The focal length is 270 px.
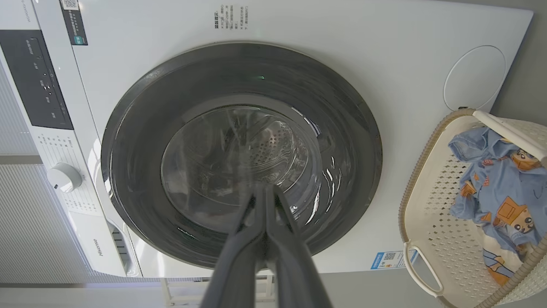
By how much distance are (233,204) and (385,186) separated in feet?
1.001

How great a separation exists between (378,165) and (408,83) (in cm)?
13.9

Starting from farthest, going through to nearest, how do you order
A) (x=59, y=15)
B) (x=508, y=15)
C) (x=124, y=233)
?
(x=124, y=233) → (x=508, y=15) → (x=59, y=15)

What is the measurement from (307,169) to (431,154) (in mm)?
218

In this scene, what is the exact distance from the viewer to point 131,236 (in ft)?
1.777

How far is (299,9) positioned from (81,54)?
0.306 meters

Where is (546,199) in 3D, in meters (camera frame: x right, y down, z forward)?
(0.338, 0.057, 0.339)

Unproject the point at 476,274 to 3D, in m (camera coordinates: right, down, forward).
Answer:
(0.345, 0.205, 0.471)

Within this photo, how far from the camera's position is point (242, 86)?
37.7cm

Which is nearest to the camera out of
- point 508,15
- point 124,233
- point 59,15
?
point 59,15

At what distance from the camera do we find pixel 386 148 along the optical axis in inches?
19.53

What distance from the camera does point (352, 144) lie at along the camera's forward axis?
0.442m

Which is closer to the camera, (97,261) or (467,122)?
(467,122)

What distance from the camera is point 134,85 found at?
0.347m

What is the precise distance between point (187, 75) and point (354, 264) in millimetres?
587

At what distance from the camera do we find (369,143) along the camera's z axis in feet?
1.436

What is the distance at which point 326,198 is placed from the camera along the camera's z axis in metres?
0.526

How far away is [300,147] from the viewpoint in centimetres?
50.7

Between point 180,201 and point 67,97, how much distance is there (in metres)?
0.263

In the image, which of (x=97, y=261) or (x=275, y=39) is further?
(x=97, y=261)

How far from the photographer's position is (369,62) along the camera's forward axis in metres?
0.409

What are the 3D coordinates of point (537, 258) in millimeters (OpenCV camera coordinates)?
(287, 114, 297)

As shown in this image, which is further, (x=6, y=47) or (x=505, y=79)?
(x=505, y=79)
